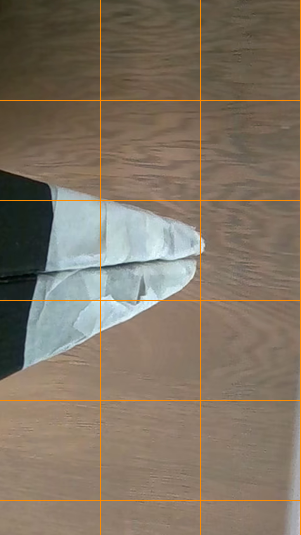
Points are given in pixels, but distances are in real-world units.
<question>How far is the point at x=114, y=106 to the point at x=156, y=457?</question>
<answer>493 millimetres.</answer>
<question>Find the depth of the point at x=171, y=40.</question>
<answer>519 millimetres.</answer>
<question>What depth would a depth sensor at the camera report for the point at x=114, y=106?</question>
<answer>542 millimetres.</answer>
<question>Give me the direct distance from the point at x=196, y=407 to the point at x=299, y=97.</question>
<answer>440 millimetres.</answer>
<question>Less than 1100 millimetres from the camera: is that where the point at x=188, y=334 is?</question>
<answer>Yes.</answer>
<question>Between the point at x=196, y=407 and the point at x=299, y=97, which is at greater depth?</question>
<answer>The point at x=196, y=407.</answer>
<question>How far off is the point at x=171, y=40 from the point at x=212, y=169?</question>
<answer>184 millimetres.</answer>
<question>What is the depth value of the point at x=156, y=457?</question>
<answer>605 millimetres.</answer>
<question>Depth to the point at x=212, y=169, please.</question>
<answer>535 millimetres.</answer>
